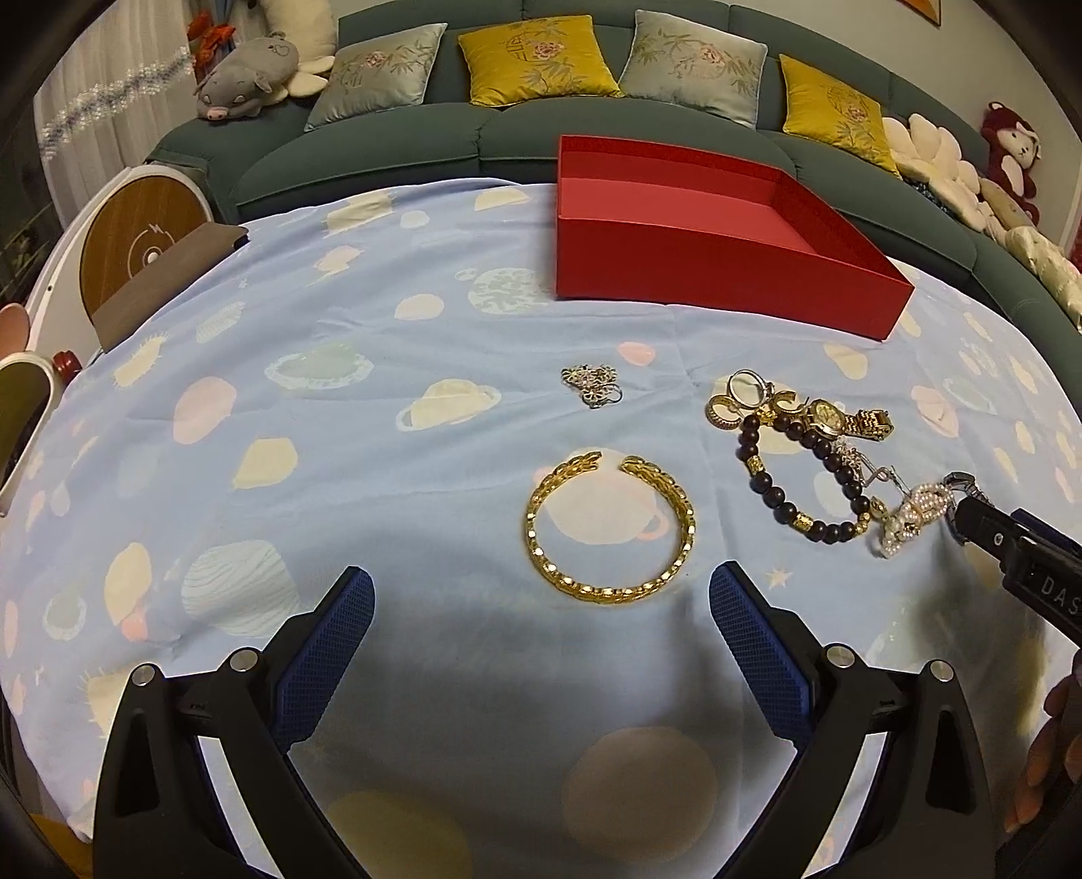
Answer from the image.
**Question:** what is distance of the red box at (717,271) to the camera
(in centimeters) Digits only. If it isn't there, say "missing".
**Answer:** 19.6

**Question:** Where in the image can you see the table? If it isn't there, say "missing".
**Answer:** (406,433)

